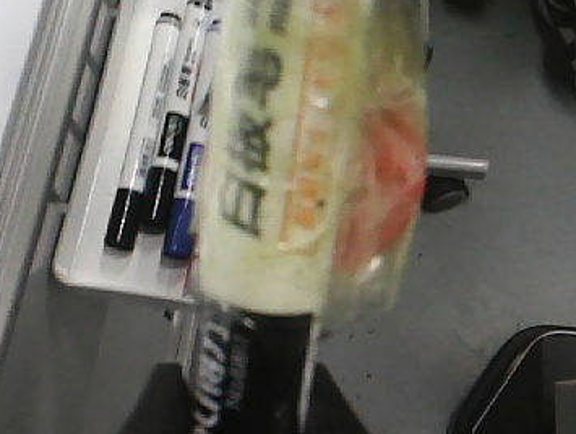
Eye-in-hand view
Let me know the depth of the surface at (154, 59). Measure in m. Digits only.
0.443

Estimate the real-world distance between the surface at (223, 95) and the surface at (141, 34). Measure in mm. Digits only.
378

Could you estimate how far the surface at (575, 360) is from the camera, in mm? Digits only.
932

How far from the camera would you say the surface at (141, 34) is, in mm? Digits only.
449

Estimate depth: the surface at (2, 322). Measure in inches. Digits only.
9.6

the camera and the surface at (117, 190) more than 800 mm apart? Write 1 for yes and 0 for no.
0

